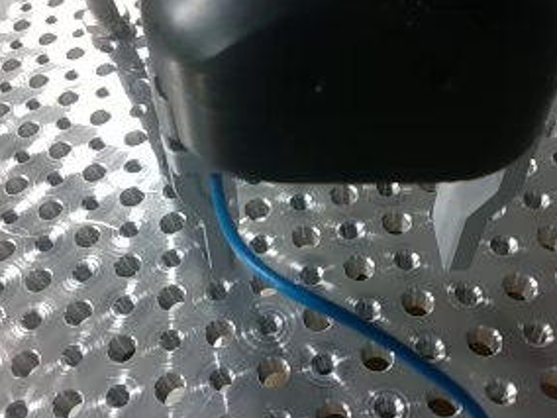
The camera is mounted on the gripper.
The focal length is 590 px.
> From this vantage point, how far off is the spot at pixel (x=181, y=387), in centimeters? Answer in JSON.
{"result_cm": 16.5}
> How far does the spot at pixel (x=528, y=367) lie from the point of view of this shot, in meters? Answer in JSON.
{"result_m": 0.150}
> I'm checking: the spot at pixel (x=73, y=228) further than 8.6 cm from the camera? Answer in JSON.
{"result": true}
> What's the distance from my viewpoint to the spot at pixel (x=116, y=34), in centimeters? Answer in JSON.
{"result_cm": 26.2}
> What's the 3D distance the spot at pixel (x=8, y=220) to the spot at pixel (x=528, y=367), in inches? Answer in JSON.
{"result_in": 6.8}
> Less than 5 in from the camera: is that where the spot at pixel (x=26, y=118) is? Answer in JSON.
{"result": false}
